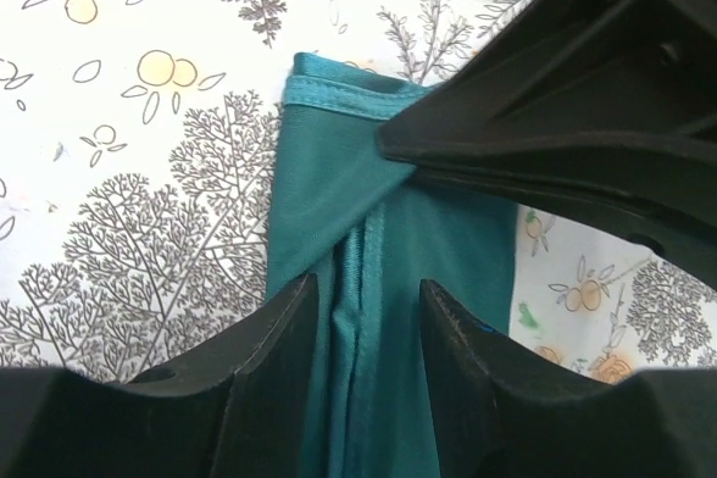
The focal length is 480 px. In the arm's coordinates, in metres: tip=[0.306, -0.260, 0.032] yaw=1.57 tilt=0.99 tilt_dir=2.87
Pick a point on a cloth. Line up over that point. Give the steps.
Cloth: at (351, 224)
Spot straight below the gripper: (363, 287)
Offset right in the picture ≈ -0.006 m
Offset up in the picture ≈ 0.019 m
Picture right, in the arm's axes = (cos(yaw), sin(yaw)) = (cos(1.57), sin(1.57)) = (0.001, 1.000)
Picture up, in the arm's axes = (-sin(yaw), cos(yaw)) = (-1.000, 0.001)
Move = offset right × picture right + offset up × picture up = -0.006 × (0.001, 1.000) + 0.019 × (-1.000, 0.001) = (-0.019, -0.006) m
Target = tip + move = (0.306, -0.260) + (-0.019, -0.006) = (0.287, -0.266) m
Distance to move = √((-0.019)² + (-0.006)²) = 0.01992 m
Lined up already (within 0.02 m)? 0.01992 < 0.02, so yes
